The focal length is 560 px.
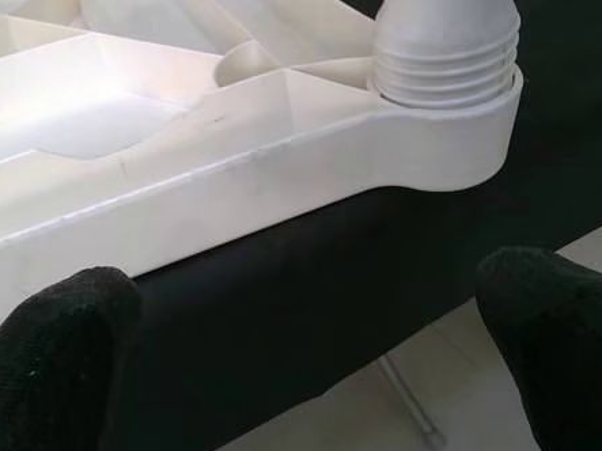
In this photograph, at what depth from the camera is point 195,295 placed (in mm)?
204

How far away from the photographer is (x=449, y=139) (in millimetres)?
219

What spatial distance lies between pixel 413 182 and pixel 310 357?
88 mm

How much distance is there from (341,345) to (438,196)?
3.09 inches

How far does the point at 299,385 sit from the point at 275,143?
0.372ft

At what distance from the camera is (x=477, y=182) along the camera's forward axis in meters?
0.235

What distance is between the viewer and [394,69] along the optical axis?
207 mm

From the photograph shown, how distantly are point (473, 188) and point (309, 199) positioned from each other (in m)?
0.072

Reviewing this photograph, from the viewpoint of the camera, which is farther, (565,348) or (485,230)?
(485,230)

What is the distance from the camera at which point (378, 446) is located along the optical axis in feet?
2.793

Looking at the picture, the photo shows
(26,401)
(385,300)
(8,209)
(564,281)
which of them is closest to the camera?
(26,401)

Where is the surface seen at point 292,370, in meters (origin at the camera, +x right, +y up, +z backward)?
(-0.004, -0.064, -0.245)

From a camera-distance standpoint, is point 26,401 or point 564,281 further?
point 564,281

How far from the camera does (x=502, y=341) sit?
0.095 m

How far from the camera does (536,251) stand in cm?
9.4

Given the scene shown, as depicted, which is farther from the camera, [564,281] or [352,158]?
[352,158]

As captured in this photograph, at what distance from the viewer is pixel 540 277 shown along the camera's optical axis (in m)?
0.088

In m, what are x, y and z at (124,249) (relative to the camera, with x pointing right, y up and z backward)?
(-0.064, -0.009, -0.198)

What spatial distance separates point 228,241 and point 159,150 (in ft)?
0.149

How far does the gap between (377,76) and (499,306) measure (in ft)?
0.470

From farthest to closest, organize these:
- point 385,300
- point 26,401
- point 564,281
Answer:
1. point 385,300
2. point 564,281
3. point 26,401

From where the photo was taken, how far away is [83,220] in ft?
0.615

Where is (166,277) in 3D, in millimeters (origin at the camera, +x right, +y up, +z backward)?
(-51, -20, -206)
